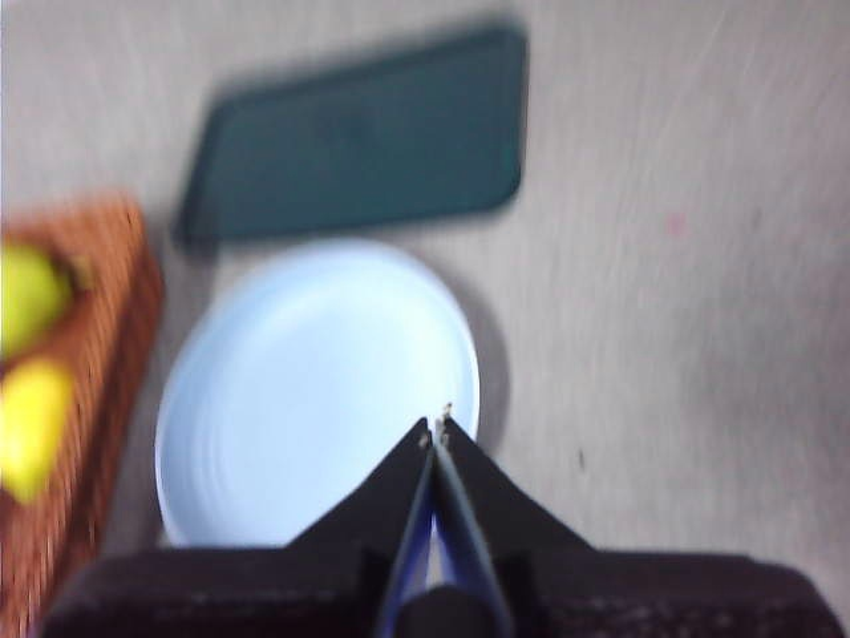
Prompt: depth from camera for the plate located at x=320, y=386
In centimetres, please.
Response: 36.0cm from the camera.

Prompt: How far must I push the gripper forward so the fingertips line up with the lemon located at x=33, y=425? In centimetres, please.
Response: Close to 21.4cm.

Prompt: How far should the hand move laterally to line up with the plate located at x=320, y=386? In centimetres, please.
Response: Probably 7.0cm to the left.

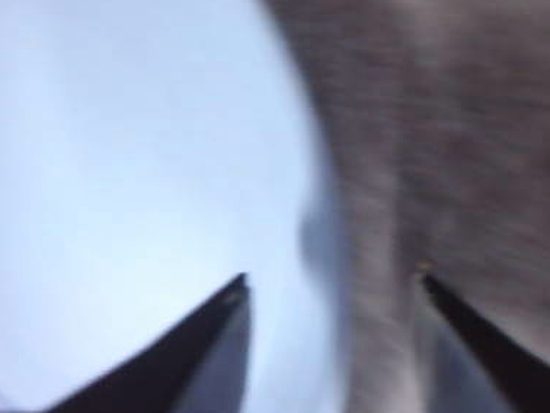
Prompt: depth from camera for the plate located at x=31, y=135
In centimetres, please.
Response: 17.9cm from the camera.

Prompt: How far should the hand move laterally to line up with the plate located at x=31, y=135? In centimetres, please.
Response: Probably 8.3cm to the left.

